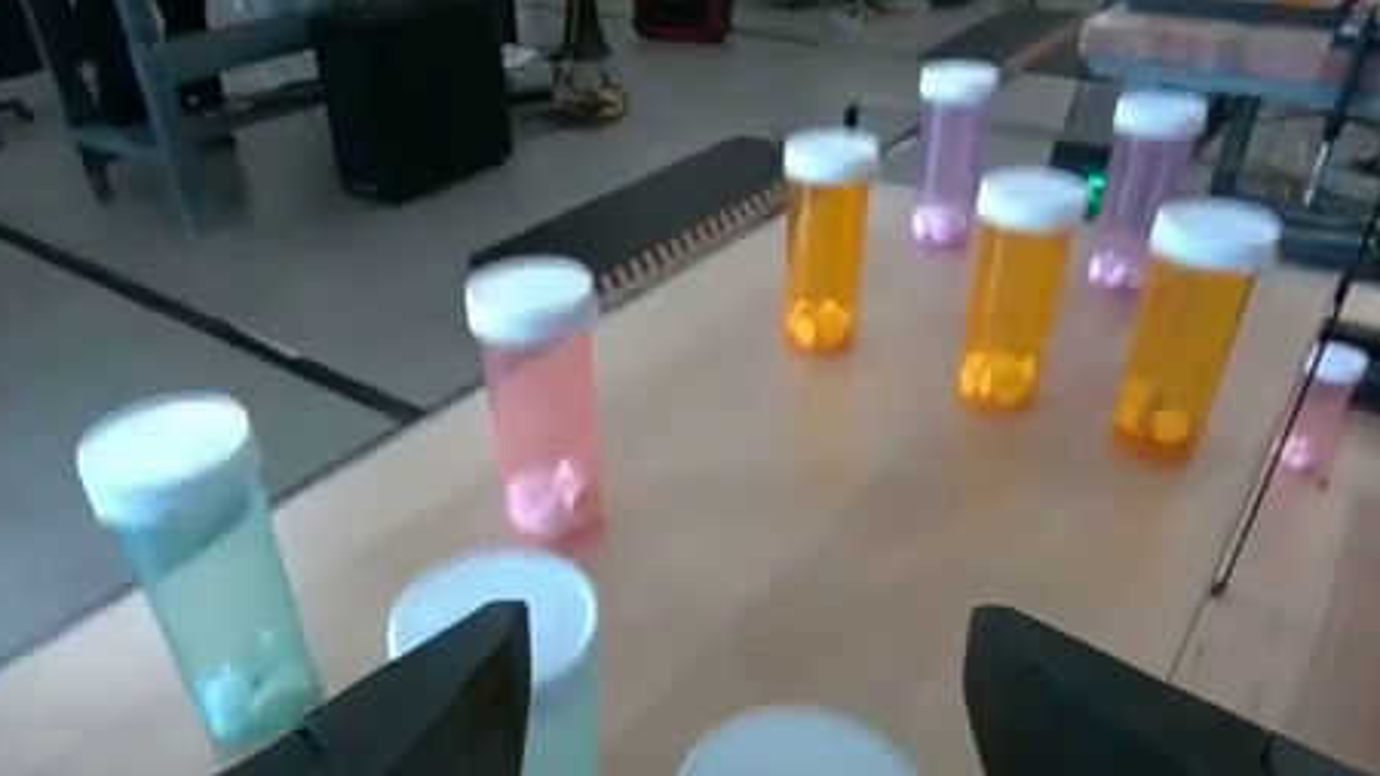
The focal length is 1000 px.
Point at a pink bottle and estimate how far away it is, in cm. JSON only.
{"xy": [532, 292], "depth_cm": 20.5}
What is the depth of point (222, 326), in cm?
245.9
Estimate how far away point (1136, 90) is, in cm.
146.0
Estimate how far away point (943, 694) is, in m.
0.194
